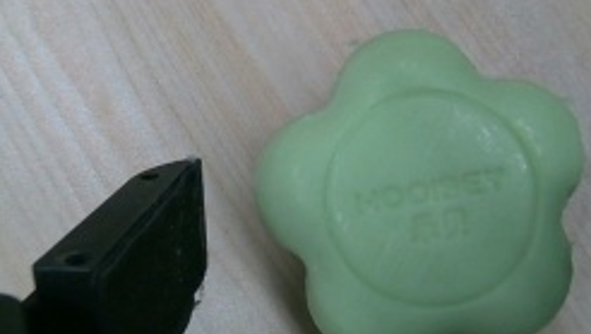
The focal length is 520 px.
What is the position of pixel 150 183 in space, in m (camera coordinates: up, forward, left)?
(-0.003, 0.086, 0.023)

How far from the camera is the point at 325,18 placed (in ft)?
0.43

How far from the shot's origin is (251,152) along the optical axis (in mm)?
131

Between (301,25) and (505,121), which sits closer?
(505,121)

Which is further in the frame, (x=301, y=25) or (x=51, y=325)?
(x=301, y=25)

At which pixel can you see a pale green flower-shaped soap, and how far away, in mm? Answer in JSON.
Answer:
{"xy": [421, 215], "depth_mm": 93}

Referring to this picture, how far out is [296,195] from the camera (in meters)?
0.10

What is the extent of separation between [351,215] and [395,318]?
0.02 m

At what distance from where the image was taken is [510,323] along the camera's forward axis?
9.3 centimetres

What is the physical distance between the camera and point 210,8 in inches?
5.23

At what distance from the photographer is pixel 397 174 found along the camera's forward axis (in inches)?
3.69

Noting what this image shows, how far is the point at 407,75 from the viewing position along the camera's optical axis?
9.7 centimetres

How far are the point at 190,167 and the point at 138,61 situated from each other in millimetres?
54

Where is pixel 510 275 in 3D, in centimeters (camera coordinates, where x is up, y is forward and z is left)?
(-2.0, 9.1, -3.9)

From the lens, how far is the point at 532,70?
0.13 meters

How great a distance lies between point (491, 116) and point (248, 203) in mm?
63

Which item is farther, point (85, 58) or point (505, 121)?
point (85, 58)
